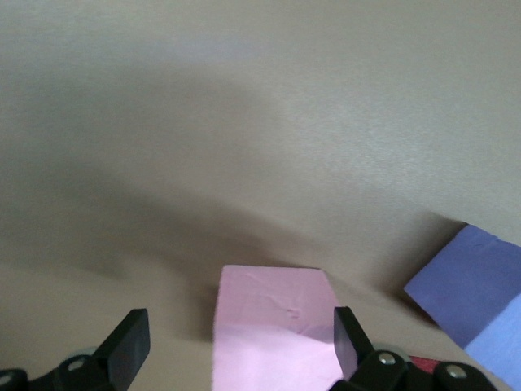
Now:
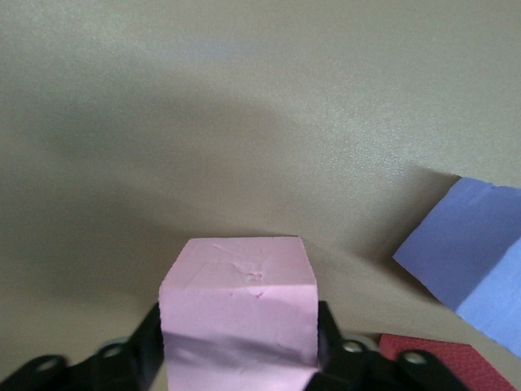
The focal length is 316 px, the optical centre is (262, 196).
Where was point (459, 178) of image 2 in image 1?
[466, 225]
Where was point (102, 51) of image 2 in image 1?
[162, 98]
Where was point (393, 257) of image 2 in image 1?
[404, 289]
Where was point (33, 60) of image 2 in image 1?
[98, 102]
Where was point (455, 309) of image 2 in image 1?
[463, 348]
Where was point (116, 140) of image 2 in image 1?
[168, 177]
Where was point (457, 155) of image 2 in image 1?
[466, 206]
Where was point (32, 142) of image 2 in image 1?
[89, 175]
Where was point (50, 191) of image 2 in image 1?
[103, 219]
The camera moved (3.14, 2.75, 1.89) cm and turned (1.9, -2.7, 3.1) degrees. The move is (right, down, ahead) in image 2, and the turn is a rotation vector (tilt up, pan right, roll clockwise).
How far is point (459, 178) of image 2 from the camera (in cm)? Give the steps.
In image 1: (466, 225)
Lens distortion: small
Corrected for the turn = (466, 225) rotated by (-1.9, 2.7, -3.1) degrees = (490, 225)
Disparity in y = 225 − 178 = 47 px
Pixels from centre = 225 − 196 = 29 px
Depth = (focal length × move down − pixels from centre × move ahead) ÷ disparity = (316 × 2.75 − 29 × 1.89) ÷ 47 = (869 − 54.81) ÷ 47 = 814.19 ÷ 47 = 17.3 cm
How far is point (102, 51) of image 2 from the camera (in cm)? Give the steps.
In image 1: (162, 98)
Lens distortion: small
Corrected for the turn = (162, 98) rotated by (-1.9, 2.7, -3.1) degrees = (174, 116)
Disparity in x = 174 − 102 = 72 px
Pixels from centre = 174 − 262 = -88 px
Depth = (focal length × move right − pixels from centre × move ahead) ÷ disparity = (316 × 3.14 − (-88) × 1.89) ÷ 72 = (992.24 − (-166.32)) ÷ 72 = 1158.56 ÷ 72 = 16.1 cm
